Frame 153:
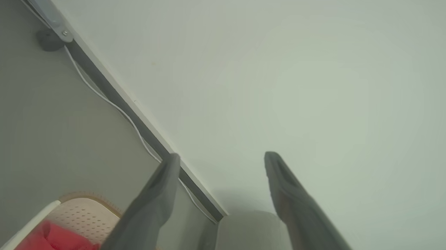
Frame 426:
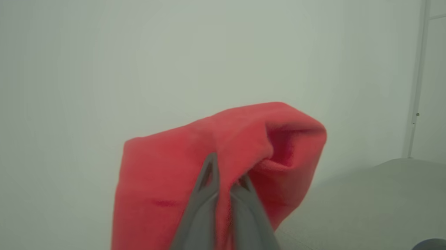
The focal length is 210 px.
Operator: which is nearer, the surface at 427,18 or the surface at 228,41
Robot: The surface at 228,41.
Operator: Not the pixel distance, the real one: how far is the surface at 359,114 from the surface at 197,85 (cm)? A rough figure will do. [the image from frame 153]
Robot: Approx. 49cm.
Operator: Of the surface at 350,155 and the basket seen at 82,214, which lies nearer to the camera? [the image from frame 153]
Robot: The basket seen at 82,214.
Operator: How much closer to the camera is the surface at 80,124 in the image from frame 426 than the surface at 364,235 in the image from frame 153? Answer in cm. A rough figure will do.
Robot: 42cm.
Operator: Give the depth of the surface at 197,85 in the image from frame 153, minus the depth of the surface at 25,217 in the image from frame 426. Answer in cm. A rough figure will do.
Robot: 25cm.
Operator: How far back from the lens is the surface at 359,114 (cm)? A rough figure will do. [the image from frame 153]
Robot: Approx. 62cm.
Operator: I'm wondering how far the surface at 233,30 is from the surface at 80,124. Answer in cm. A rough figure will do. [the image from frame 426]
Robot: Approx. 45cm.
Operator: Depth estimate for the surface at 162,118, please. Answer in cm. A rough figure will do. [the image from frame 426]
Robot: Approx. 55cm.
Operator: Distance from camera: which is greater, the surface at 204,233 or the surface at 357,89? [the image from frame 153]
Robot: The surface at 204,233.
